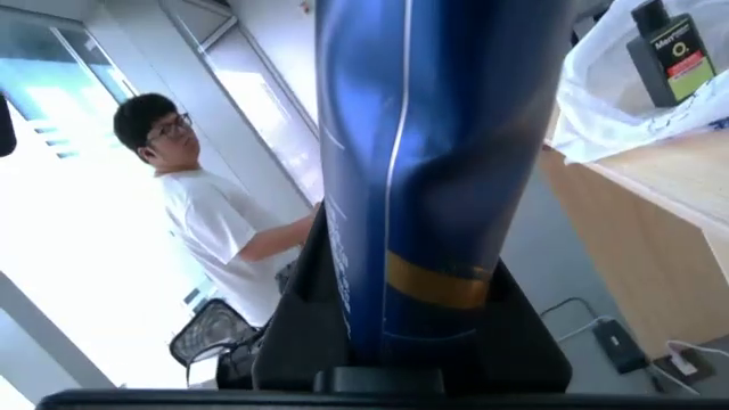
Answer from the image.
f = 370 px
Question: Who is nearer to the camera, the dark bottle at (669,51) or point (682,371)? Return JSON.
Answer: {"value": "dark bottle at (669,51)"}

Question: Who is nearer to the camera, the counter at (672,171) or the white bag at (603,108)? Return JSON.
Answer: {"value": "counter"}

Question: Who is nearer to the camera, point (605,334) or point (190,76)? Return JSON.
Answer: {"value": "point (605,334)"}

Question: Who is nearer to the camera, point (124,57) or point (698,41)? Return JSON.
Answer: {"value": "point (698,41)"}

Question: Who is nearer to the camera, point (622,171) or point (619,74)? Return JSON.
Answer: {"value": "point (622,171)"}

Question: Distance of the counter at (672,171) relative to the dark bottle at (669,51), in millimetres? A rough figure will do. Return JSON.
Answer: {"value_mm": 195}

